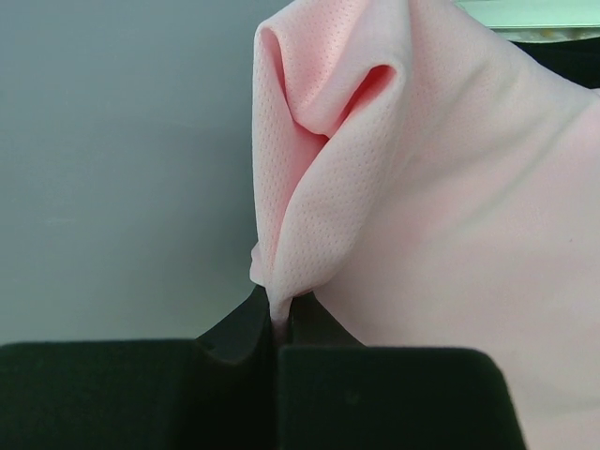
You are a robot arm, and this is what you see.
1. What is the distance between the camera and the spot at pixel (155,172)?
Approximately 205 mm
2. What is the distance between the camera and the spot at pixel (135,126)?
Approximately 188 mm
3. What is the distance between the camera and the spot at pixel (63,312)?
Approximately 192 mm
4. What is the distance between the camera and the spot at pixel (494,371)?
Approximately 32 mm
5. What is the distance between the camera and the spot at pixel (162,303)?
Approximately 237 mm
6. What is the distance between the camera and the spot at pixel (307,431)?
Approximately 29 mm
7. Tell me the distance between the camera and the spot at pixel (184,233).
Approximately 231 mm
